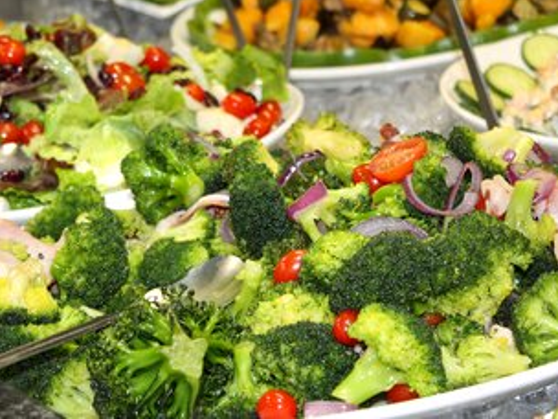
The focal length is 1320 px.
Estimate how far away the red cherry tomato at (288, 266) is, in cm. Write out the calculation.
Edge pixels: (290, 250), (290, 282)
True size ≈ 5.0 cm
Size in pixels = 282 − 250 = 32 px
Distance = focal length × true size ÷ size in pixels = 1320 × 5.0 ÷ 32 = 206.2 cm
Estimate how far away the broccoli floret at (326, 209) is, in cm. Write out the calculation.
Edge pixels: (305, 232), (364, 184)
True size ≈ 12.5 cm
Size in pixels = √((364 − 305)² + (232 − 184)²) = 76 px
Distance = focal length × true size ÷ size in pixels = 1320 × 12.5 ÷ 76 = 217.1 cm
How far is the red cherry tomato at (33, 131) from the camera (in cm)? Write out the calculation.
Edge pixels: (20, 140), (43, 124)
True size ≈ 6.6 cm
Size in pixels = √((43 − 20)² + (140 − 124)²) = 28 px
Distance = focal length × true size ÷ size in pixels = 1320 × 6.6 ÷ 28 = 311.1 cm
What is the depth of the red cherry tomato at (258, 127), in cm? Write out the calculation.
Edge pixels: (247, 123), (272, 130)
True size ≈ 6.2 cm
Size in pixels = √((272 − 247)² + (130 − 123)²) = 26 px
Distance = focal length × true size ÷ size in pixels = 1320 × 6.2 ÷ 26 = 314.8 cm
